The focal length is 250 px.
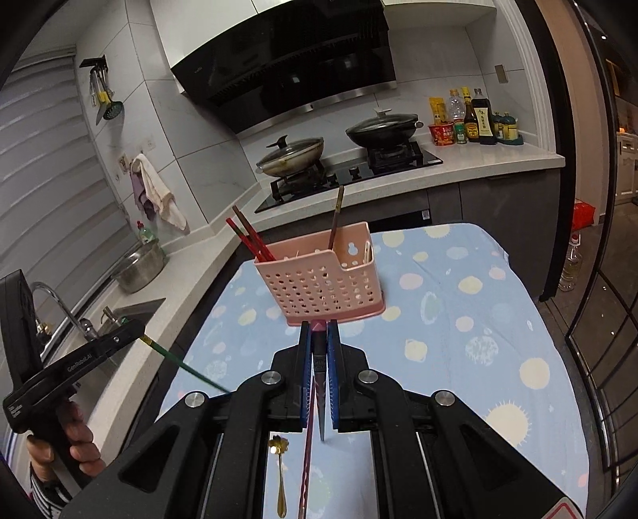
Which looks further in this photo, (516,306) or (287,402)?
(516,306)

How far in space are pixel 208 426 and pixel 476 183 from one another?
0.910 m

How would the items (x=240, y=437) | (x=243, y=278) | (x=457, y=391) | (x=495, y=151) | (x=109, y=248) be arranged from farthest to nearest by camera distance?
1. (x=109, y=248)
2. (x=495, y=151)
3. (x=243, y=278)
4. (x=457, y=391)
5. (x=240, y=437)

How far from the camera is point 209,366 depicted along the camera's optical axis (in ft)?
1.388

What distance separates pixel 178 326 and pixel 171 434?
1.906ft

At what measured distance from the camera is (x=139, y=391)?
36.5 cm

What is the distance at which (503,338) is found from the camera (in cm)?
27.5

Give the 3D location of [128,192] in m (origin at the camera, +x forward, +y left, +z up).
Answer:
(0.863, 0.904, 0.356)

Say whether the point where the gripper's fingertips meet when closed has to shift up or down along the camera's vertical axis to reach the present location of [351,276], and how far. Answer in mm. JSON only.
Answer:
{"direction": "up", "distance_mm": 24}

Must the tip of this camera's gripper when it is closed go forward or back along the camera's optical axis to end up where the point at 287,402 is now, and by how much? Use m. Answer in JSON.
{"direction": "back", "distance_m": 0.060}

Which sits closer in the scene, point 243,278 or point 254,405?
point 254,405

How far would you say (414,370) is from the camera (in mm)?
300

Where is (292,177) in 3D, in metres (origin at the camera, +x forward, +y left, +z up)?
(1.078, 0.131, 0.416)

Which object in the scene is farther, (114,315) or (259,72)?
(259,72)

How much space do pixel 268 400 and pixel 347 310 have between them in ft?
1.147

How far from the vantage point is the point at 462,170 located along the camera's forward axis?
663mm

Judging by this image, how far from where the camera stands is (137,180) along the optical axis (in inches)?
30.59

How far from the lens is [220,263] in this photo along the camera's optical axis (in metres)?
0.743

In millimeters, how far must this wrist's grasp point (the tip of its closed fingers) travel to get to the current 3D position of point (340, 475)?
223

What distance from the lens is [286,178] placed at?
3.544 feet

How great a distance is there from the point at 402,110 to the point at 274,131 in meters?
0.705

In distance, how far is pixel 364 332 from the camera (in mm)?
386

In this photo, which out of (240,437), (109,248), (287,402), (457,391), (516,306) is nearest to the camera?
(240,437)

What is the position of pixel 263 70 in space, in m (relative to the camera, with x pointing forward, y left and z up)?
(0.779, 0.243, 0.841)

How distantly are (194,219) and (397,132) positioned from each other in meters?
0.878

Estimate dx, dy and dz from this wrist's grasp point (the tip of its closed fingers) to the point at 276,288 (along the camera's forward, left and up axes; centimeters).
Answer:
(28.6, 7.6, 0.2)

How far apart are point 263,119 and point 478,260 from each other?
1.193 m
